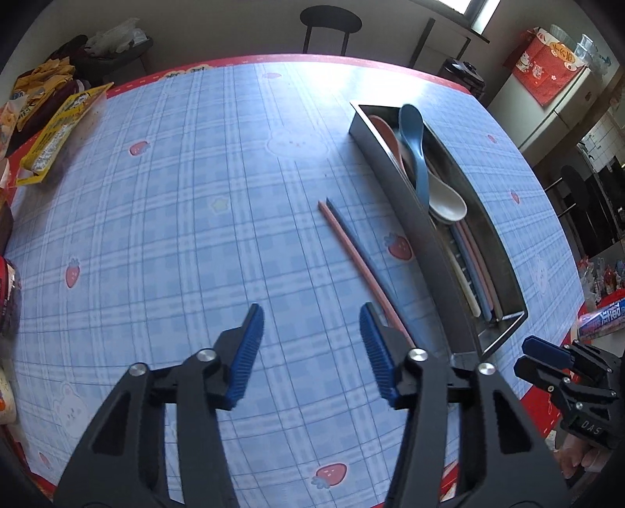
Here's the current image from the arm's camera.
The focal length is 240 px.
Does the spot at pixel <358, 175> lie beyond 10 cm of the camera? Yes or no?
Yes
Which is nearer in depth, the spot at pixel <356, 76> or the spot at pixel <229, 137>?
spot at pixel <229, 137>
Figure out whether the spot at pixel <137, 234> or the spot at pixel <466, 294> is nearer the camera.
spot at pixel <137, 234>
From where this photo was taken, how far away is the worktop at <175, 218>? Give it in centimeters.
18.7
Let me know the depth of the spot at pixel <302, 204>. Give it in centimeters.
21.3
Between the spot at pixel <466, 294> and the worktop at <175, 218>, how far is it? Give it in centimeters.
28.5
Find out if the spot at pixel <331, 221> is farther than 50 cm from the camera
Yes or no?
No
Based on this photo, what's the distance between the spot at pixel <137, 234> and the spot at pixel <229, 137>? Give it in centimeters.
14.0
